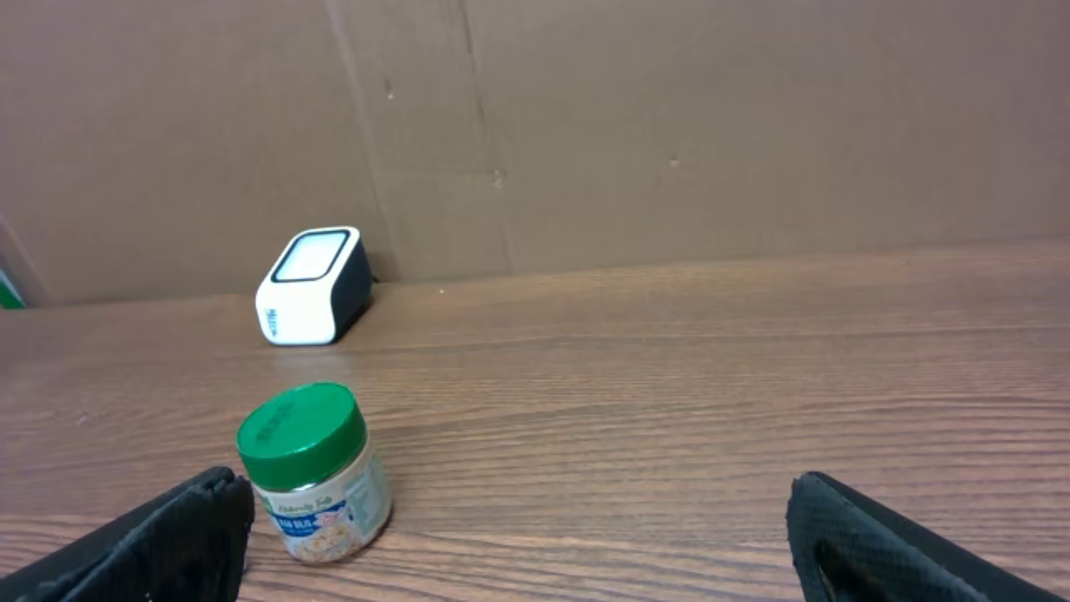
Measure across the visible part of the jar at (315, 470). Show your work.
Real size ≈ 10.0 cm
Opposite edges: (284, 394), (349, 553)
Apparent size = sqrt((349 - 284)^2 + (553 - 394)^2) = 172 px
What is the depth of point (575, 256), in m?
0.64
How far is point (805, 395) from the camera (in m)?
0.38
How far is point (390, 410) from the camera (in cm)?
44.3
